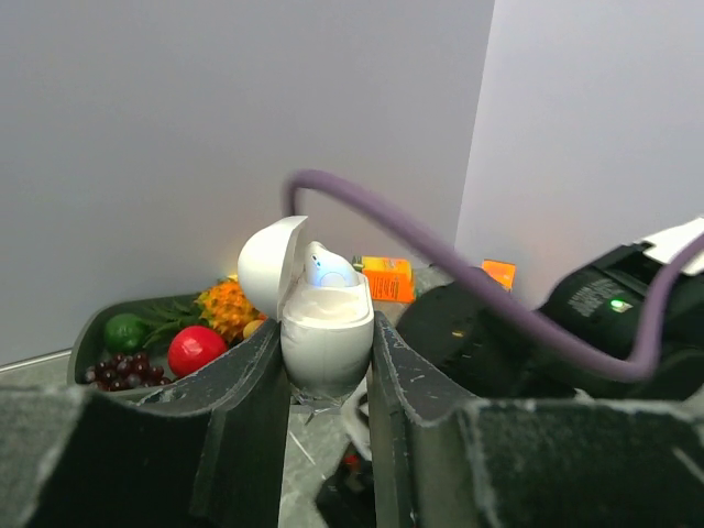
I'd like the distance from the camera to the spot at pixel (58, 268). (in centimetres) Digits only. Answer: 65.6
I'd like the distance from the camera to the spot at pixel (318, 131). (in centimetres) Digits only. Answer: 80.9
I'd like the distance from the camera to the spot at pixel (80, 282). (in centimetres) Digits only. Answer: 68.1
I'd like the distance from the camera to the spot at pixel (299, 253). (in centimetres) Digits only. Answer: 12.6
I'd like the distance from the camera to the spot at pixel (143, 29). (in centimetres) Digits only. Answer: 59.9
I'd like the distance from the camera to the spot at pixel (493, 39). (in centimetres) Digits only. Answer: 91.9
